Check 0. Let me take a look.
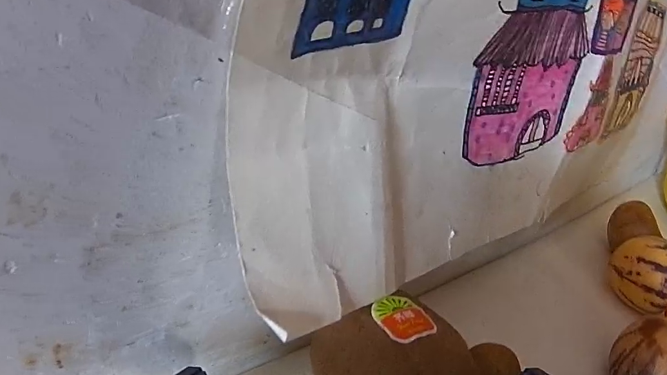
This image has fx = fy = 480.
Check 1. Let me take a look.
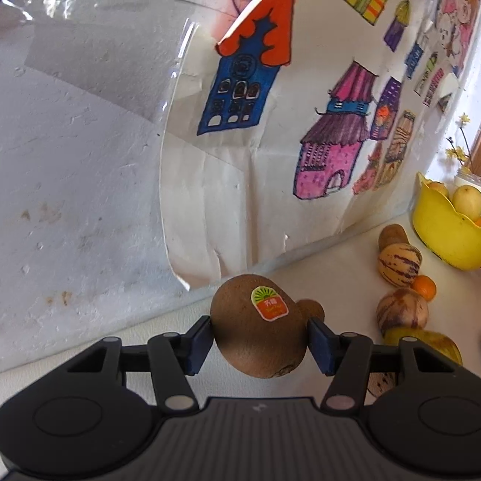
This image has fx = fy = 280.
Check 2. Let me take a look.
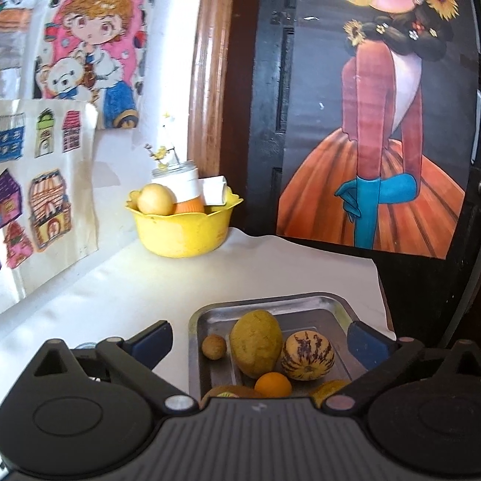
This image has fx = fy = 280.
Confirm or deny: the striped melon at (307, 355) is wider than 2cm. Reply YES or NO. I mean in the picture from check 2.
YES
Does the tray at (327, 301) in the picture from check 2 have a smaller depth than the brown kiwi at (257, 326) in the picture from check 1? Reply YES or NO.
NO
